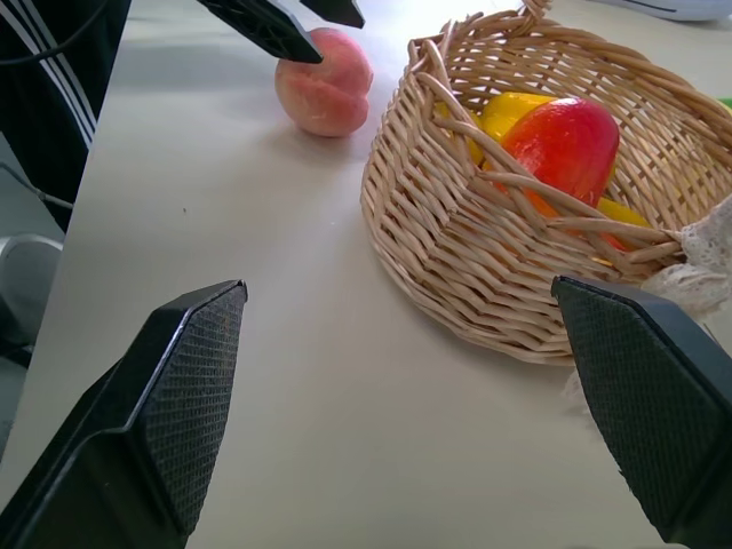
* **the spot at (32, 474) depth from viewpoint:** 5.2 centimeters
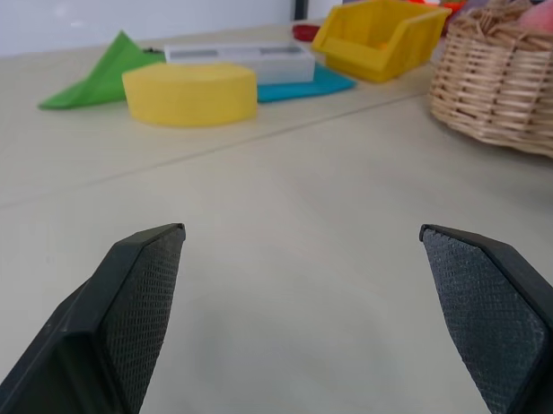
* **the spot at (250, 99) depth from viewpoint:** 38.0 centimeters
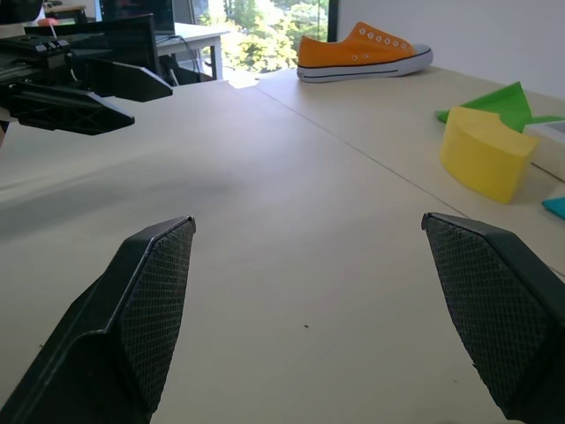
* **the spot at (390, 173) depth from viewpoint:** 36.2 centimeters
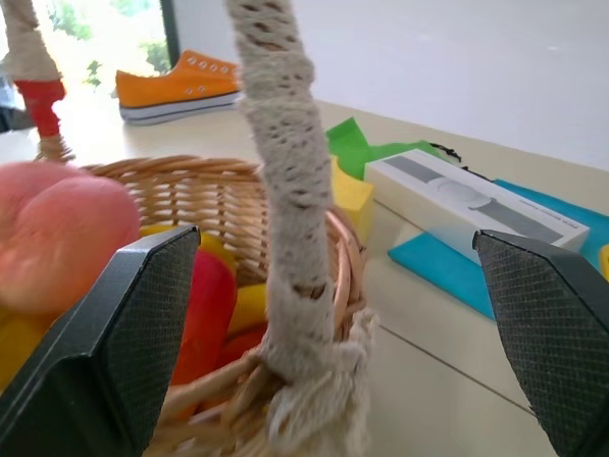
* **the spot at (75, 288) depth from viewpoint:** 16.2 centimeters
